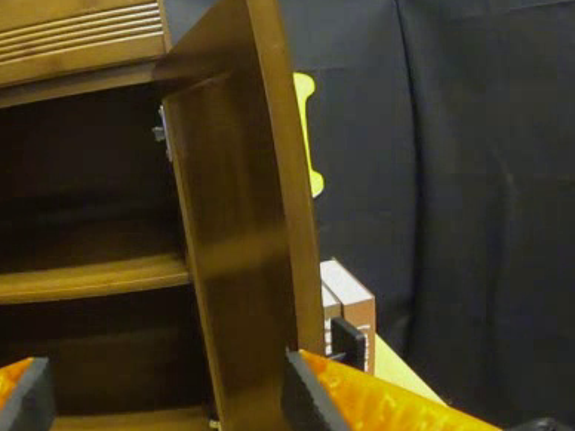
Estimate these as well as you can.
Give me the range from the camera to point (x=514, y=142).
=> Its depth is about 927 mm.
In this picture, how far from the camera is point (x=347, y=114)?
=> Maybe 1083 mm.
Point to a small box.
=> (x=347, y=301)
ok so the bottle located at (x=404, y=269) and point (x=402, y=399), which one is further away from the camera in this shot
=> I don't see the bottle anywhere in the frame.
